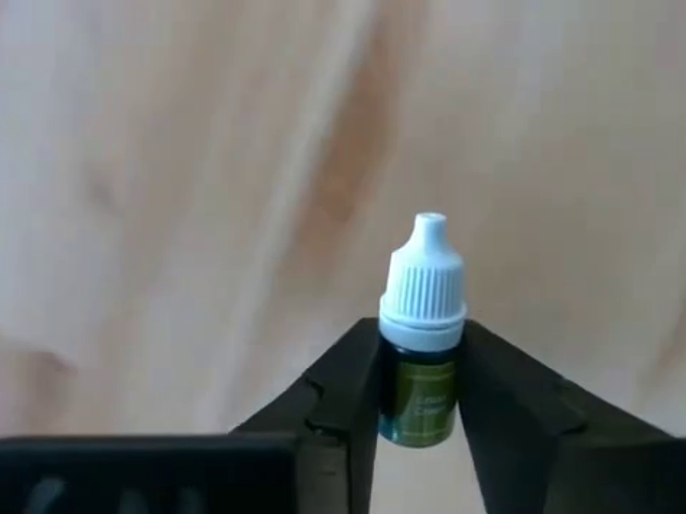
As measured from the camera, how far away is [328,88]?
11.6 cm

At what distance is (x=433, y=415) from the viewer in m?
0.095

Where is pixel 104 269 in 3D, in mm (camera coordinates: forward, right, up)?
(133, -65, -3)

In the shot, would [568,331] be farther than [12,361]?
No

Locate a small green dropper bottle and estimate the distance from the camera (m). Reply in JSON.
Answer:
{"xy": [420, 391], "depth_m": 0.093}

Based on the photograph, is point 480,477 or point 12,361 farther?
point 12,361

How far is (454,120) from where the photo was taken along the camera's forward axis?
0.374 ft

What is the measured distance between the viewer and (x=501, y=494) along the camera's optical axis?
76mm

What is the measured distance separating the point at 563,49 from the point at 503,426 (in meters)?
0.089

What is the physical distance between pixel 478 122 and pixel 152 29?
0.274ft

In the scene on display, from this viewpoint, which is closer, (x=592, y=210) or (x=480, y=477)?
(x=480, y=477)

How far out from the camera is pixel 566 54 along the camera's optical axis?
0.355 feet

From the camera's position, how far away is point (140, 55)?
4.75 inches

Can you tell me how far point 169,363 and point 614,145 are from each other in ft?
0.433

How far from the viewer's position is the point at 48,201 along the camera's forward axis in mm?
131

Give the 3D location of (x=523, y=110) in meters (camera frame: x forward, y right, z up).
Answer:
(0.112, 0.044, 0.036)

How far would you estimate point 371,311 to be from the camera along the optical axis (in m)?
0.126

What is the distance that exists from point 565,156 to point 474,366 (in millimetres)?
61
